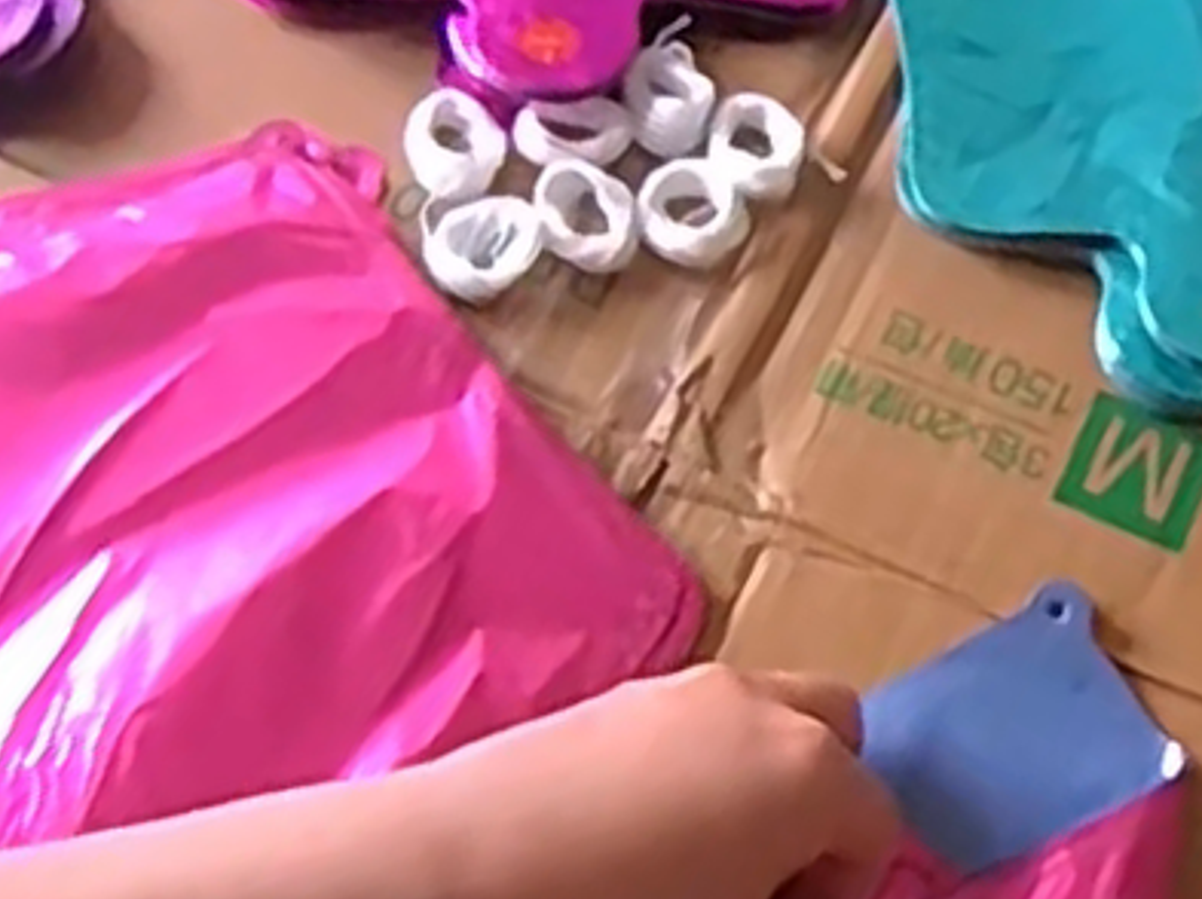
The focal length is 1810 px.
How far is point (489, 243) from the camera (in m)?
0.466
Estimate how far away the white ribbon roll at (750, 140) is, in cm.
46.9
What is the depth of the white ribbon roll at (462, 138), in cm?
46.8
